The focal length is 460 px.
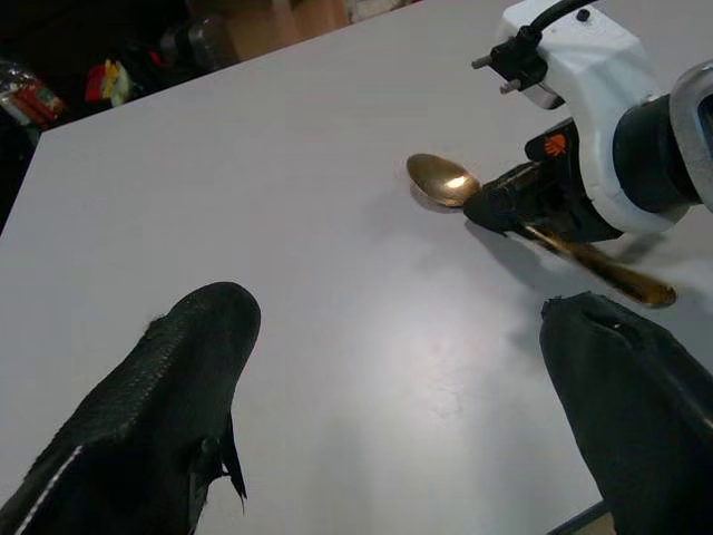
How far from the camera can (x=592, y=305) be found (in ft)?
0.285

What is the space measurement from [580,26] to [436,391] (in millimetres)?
177

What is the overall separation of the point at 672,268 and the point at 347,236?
194mm

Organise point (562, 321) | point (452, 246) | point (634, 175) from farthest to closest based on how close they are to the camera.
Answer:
point (452, 246) > point (634, 175) > point (562, 321)

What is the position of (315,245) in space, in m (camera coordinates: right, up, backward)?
(-0.030, 0.017, -0.317)

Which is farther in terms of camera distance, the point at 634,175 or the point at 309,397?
the point at 309,397

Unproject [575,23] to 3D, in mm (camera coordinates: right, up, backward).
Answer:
(90, 103, -190)

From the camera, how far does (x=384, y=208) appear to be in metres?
0.328

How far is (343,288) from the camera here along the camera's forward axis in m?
0.290

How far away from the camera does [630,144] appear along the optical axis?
0.180 m

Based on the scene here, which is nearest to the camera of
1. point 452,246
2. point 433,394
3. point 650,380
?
point 650,380

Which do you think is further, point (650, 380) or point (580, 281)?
point (580, 281)

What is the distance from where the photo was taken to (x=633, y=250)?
0.268m

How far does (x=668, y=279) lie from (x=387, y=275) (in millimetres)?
157

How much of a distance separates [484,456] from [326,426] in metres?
0.076

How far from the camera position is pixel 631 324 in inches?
3.00

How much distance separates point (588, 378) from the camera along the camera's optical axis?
0.081 meters

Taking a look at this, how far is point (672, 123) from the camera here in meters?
0.162

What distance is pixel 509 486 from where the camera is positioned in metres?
0.195

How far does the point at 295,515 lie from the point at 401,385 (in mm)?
79

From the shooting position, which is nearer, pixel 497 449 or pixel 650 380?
pixel 650 380

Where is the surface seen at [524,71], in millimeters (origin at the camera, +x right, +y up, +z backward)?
(69, 83, -190)
